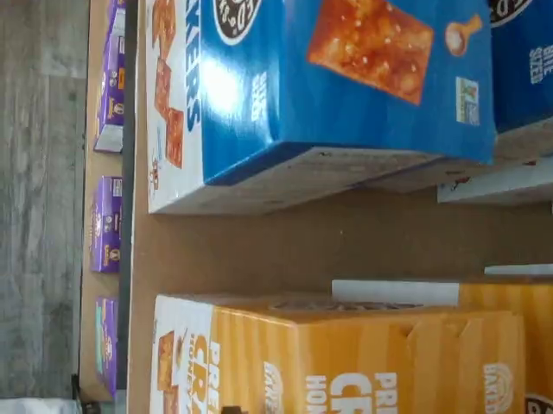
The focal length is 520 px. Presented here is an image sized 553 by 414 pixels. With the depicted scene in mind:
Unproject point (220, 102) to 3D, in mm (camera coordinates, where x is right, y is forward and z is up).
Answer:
(-22, 184, 40)

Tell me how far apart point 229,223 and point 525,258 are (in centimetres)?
26.5

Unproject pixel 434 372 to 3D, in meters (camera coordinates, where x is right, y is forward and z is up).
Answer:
(0.038, 0.134, -0.040)

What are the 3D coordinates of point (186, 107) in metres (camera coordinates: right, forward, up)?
(-0.043, 0.229, 0.048)

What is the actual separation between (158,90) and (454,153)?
189mm

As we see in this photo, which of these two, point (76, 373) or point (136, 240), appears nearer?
point (136, 240)

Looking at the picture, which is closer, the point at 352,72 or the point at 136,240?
the point at 352,72

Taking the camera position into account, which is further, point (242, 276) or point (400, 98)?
point (242, 276)

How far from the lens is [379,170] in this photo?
184mm

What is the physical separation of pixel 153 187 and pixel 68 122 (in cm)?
78.5

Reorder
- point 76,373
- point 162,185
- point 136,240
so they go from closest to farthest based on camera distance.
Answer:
point 162,185, point 136,240, point 76,373

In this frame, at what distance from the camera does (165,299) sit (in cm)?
29.2

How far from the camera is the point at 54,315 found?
3.130 feet

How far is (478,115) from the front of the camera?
0.507ft

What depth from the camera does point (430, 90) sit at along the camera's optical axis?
0.146 m

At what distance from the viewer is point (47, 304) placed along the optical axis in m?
0.952

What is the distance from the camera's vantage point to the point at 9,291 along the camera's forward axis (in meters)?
0.930

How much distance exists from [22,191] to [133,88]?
0.693 m

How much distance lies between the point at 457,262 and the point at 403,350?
1.007ft

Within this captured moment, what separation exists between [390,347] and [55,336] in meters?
0.951

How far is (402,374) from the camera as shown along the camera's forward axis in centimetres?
13.0

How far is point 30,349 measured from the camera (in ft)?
3.061

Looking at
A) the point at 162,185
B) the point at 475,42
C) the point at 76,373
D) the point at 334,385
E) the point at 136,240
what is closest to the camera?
the point at 334,385
